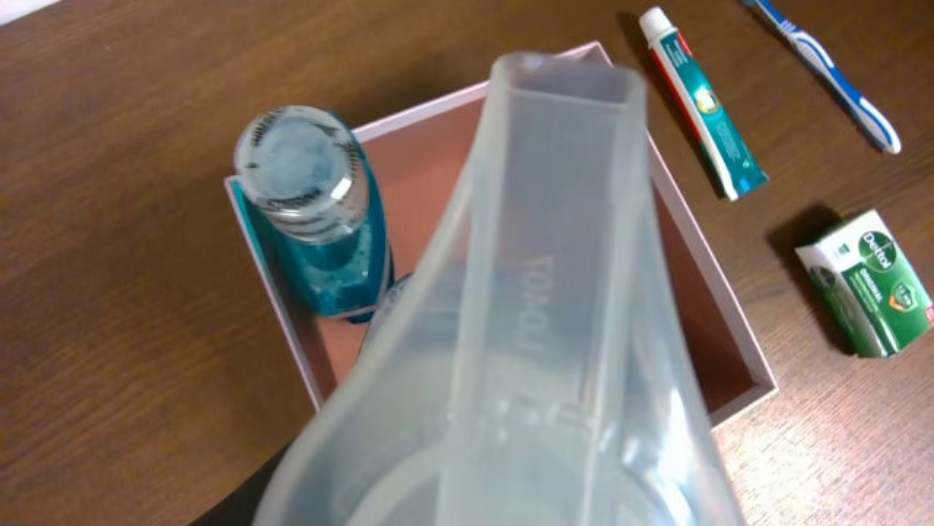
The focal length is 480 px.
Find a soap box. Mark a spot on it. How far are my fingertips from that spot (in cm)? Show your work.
Where the fingertips would meet: pixel (464, 431), depth ≈ 9.5 cm
Soap box: pixel (861, 271), depth ≈ 31.2 cm
Forward = object depth - fingertip depth = 31.2 - 9.5 = 21.7 cm
Right of the fingertips ≈ 26.3 cm
Down from the fingertips ≈ -2.9 cm
Straight-line distance = √(forward² + right² + down²) = √(21.7² + 26.3² + (-2.9)²) = 34.2 cm
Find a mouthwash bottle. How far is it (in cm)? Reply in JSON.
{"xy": [299, 159], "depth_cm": 12.3}
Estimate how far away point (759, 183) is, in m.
0.335
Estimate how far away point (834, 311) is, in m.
0.330
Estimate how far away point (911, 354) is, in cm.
33.7
